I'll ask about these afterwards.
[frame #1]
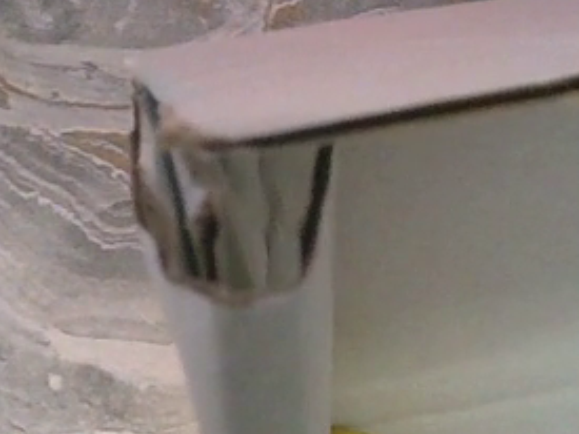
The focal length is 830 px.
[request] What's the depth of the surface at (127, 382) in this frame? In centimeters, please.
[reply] 13.4 centimetres
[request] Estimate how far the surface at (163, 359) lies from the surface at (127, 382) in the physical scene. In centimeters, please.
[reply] 0.7 centimetres
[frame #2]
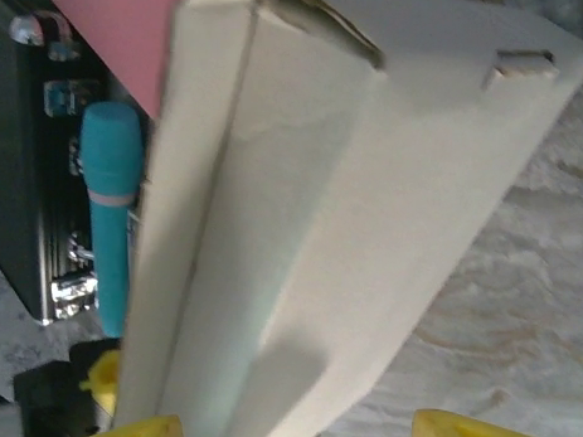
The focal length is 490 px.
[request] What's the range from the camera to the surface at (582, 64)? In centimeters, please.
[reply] 15.8 centimetres
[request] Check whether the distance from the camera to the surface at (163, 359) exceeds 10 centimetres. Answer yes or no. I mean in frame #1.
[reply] yes
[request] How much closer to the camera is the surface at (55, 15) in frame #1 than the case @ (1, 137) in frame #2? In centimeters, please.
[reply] 28.4 centimetres
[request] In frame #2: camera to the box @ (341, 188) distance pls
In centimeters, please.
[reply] 9.2 centimetres
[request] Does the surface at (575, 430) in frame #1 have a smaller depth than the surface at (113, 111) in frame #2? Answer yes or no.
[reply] yes
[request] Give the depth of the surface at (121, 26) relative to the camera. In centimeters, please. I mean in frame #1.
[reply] 13.0 centimetres
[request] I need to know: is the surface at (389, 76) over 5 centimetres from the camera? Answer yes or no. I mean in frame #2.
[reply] yes
